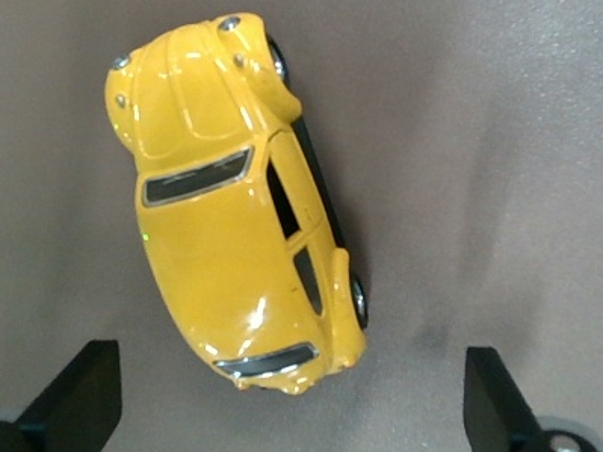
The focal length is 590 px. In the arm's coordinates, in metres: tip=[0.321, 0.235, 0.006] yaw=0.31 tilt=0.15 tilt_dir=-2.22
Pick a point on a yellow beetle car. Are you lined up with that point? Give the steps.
Yellow beetle car: pixel (238, 204)
Going straight down, the gripper lands at: (292, 379)
Offset right in the image ≈ -0.007 m
Offset up in the image ≈ 0.056 m
Image right, in the arm's axes = (cos(yaw), sin(yaw)) = (cos(0.31), sin(0.31)) = (0.952, 0.305)
Image up, in the arm's axes = (-sin(yaw), cos(yaw)) = (-0.305, 0.952)
Move = offset right × image right + offset up × image up = -0.007 × (0.952, 0.305) + 0.056 × (-0.305, 0.952) = (-0.024, 0.051) m
New position = tip + move = (0.321, 0.235) + (-0.024, 0.051) = (0.297, 0.286) m
Distance to move = √((-0.024)² + 0.051²) = 0.056 m
Lined up (within 0.02 m)? 0.056 ≥ 0.02, so no
